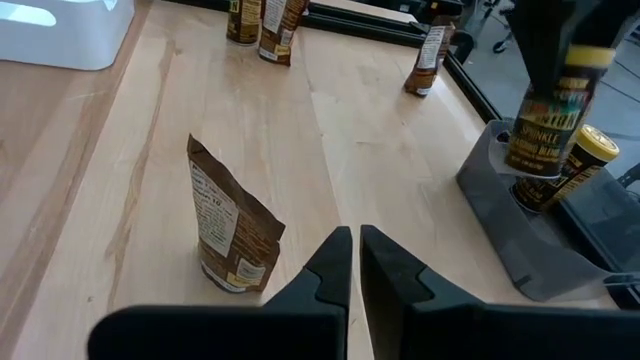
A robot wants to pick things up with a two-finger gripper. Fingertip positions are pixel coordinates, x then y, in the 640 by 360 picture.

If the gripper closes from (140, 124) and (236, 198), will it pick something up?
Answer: No

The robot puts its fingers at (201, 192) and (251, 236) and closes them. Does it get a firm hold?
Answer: No

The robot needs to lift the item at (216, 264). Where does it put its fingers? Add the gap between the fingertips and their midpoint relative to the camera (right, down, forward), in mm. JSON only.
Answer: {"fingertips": [[195, 243], [257, 183]], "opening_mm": 58, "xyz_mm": [-56, 18, 198]}

